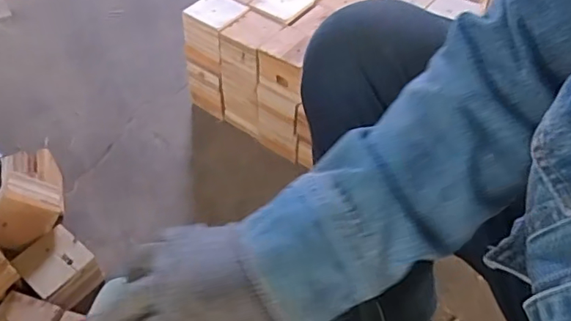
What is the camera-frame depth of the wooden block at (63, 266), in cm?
83.7
